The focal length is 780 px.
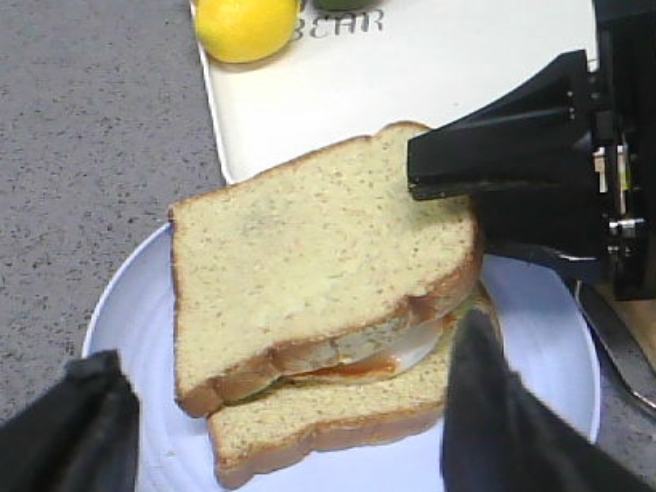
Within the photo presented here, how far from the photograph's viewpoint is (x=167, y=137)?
1.626ft

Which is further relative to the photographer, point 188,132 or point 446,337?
point 188,132

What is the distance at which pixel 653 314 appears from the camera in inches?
14.92

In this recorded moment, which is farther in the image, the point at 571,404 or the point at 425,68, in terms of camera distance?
the point at 425,68

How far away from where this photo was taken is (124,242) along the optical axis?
0.431m

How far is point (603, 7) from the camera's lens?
0.246 m

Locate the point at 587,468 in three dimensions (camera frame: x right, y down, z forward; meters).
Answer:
(0.027, 0.023, 0.084)

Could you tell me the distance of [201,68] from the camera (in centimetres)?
54.8

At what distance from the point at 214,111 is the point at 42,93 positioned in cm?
12.9

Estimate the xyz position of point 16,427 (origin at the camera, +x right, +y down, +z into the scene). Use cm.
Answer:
(-3.5, 2.0, 8.8)

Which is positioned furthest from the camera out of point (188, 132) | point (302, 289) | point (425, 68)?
point (425, 68)

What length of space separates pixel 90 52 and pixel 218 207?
25.9cm

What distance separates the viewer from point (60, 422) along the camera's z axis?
0.090 meters

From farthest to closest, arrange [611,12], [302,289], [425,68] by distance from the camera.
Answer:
[425,68], [302,289], [611,12]

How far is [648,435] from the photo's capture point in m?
0.352

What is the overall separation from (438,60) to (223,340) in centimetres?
31.2

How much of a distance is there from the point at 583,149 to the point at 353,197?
113mm

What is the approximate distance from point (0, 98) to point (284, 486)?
343 millimetres

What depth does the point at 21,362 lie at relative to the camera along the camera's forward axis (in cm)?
37.6

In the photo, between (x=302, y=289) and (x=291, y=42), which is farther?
(x=291, y=42)

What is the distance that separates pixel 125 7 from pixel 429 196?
15.61 inches

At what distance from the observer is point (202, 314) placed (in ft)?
1.090

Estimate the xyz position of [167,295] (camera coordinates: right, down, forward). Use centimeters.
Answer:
(-7.9, 2.4, 38.5)
